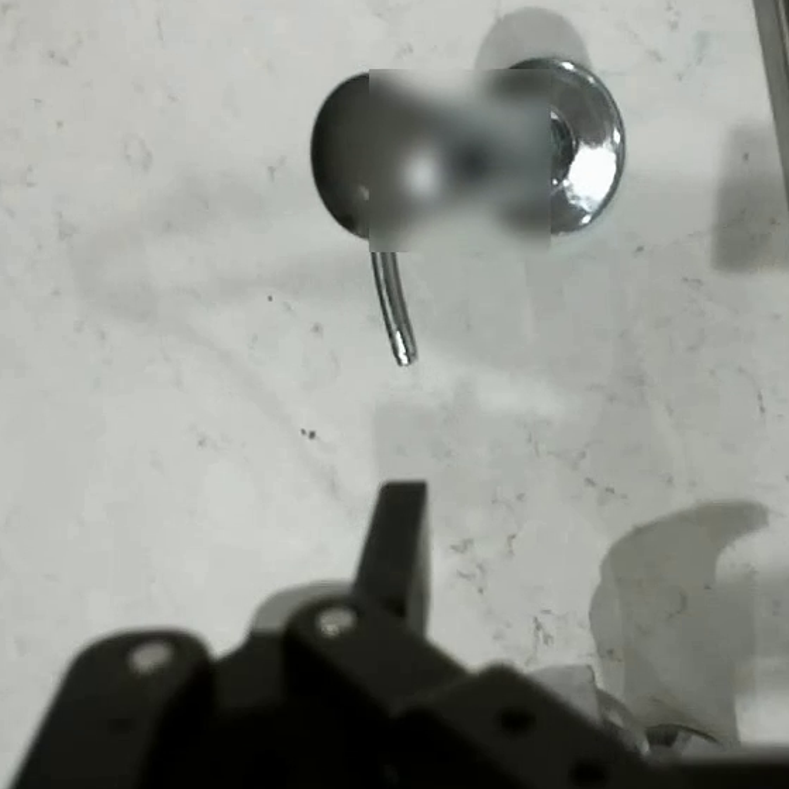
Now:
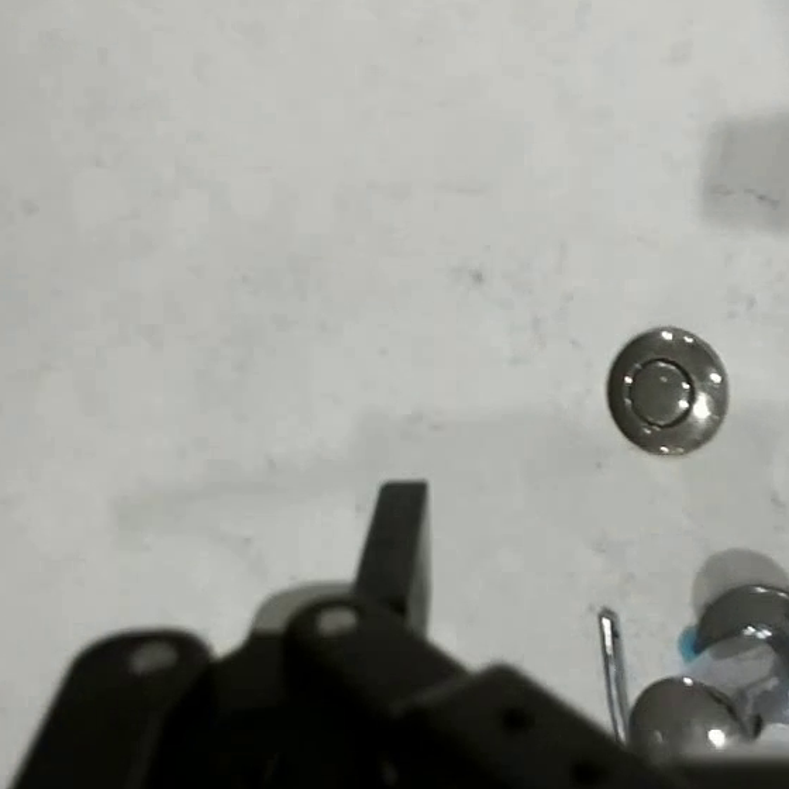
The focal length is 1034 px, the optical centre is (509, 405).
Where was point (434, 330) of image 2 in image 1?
out of view
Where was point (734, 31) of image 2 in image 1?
out of view
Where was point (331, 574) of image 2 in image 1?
[90, 49]
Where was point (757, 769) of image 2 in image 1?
on the gripper
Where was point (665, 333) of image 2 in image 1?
out of view
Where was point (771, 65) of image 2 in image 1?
out of view
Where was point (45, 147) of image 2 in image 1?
out of view
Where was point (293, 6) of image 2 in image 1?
out of view
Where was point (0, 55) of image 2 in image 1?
out of view
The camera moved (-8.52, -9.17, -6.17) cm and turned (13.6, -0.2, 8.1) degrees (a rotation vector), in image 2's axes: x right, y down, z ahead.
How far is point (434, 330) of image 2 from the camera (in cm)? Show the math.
In image 1: out of view, so can't triangulate
Depth ≈ 42.6 cm
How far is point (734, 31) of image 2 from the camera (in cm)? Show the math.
In image 1: out of view, so can't triangulate
Depth ≈ 35.4 cm
